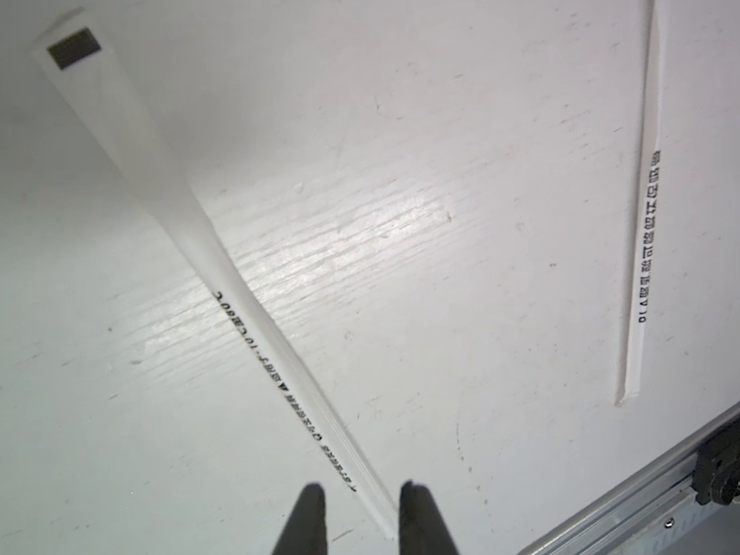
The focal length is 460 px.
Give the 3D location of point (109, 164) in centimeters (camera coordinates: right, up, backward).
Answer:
(-6.6, 2.7, -11.7)

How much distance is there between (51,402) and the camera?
0.461ft

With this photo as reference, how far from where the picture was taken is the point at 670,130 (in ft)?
0.622

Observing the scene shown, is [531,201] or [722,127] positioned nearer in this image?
[531,201]

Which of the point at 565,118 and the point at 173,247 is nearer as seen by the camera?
the point at 173,247

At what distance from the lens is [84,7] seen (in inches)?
3.95

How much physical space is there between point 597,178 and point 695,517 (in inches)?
14.73

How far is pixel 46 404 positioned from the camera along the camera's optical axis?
0.460 feet

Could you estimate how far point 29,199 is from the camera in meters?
0.114

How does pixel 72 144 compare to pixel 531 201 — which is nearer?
pixel 72 144

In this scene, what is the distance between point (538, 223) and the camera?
18.4 cm

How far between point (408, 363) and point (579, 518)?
22.2 centimetres

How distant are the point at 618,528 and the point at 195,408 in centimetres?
34.6

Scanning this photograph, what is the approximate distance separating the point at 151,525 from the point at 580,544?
0.982 feet

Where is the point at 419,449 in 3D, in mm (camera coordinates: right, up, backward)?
(23, -75, -221)

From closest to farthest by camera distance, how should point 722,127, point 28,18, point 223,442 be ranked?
point 28,18
point 223,442
point 722,127

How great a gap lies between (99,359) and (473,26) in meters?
0.147

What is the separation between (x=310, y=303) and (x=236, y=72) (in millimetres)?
73

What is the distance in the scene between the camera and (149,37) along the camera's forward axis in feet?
0.352

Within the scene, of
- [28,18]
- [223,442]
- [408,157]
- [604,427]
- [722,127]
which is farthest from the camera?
[604,427]

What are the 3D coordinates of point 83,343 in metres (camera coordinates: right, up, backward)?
(-0.083, -0.017, -0.136)

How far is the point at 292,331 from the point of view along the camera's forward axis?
162 mm

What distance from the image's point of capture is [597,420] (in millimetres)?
274
